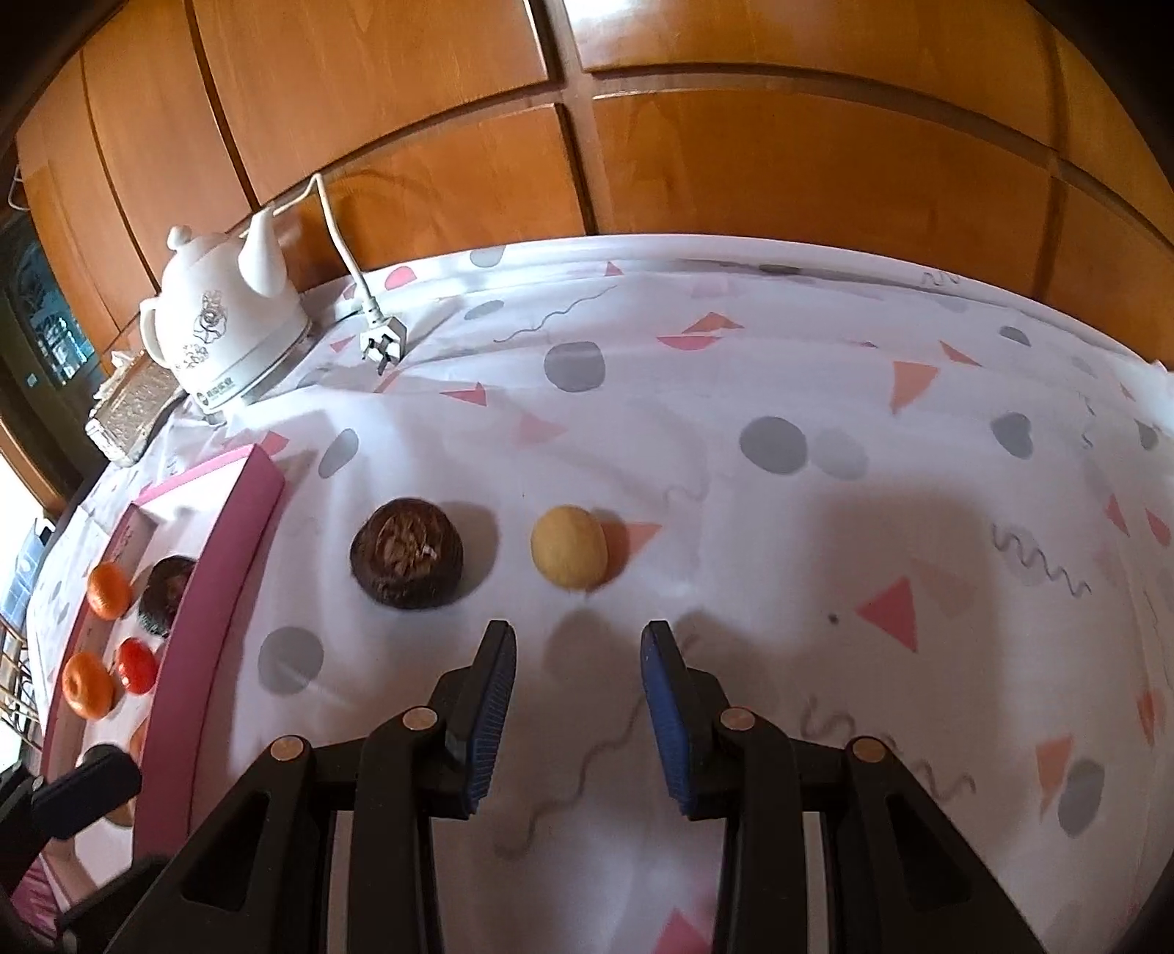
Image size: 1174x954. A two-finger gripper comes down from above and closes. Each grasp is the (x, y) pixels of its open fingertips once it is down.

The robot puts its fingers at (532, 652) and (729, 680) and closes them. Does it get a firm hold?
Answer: No

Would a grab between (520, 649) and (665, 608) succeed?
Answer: No

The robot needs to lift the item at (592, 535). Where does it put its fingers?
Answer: [[507, 576], [638, 539]]

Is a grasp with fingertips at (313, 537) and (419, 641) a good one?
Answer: No

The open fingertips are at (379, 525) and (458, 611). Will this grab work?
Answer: Yes

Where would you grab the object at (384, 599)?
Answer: [[349, 617], [478, 513]]

